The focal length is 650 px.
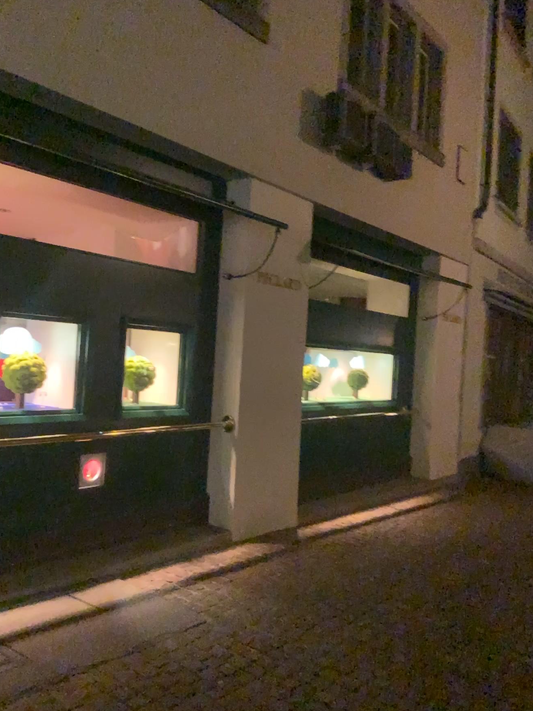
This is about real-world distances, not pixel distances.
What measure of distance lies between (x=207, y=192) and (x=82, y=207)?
936mm

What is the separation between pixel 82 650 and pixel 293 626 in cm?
127

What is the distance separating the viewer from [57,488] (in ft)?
14.7

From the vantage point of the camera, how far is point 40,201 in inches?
173

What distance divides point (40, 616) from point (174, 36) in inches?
156

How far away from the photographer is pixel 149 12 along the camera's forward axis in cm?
450

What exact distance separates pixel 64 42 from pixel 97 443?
2664 millimetres

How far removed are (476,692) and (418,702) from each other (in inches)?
14.6

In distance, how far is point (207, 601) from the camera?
4.17m

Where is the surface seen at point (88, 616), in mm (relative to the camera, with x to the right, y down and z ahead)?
(-1018, 1495, 3735)

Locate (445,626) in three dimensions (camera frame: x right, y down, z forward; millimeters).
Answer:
(1137, 1715, 4179)

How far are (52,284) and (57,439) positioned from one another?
1.06 m

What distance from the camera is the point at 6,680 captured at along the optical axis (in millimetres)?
2950

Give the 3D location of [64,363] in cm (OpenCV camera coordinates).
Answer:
(-146, 6, 469)

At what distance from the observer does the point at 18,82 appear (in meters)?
3.70

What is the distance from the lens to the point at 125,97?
4334 mm

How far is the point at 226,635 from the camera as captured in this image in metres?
3.72

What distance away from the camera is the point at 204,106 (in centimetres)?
490
